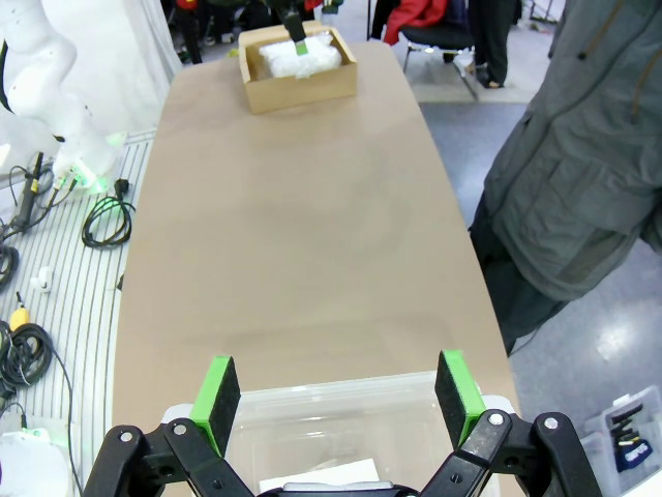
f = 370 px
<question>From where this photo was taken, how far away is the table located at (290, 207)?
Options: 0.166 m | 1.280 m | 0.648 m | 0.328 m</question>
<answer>0.648 m</answer>
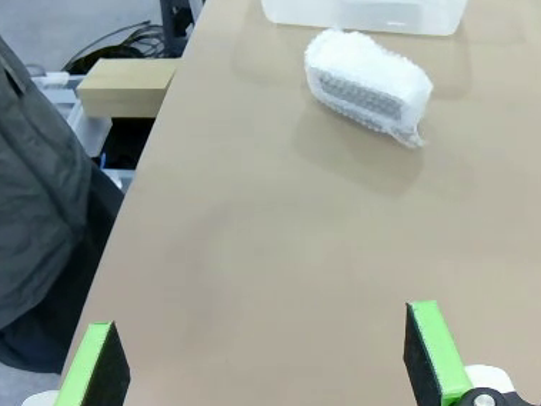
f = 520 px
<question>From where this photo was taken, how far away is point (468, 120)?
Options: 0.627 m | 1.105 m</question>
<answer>0.627 m</answer>
